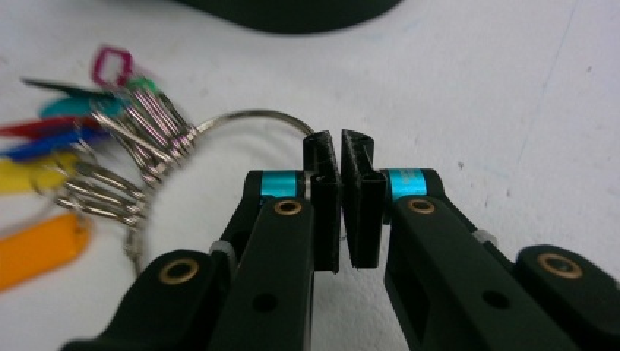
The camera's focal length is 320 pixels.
**Guess how far the tags at 44,154 is from the lens. No need to be exact.**
0.14m.

**Please tell me whether pixel 313,59 or pixel 126,18 is farther from the camera.**
Pixel 126,18.

**What's the z-distance of pixel 81,53 from the camera? No need to be exact.**
0.19m.

**closest to cam between pixel 505,266 and pixel 617,230?**
Pixel 505,266.

**So how far away from us is pixel 410,296 in this picture? No need to be exact.**
0.07m.

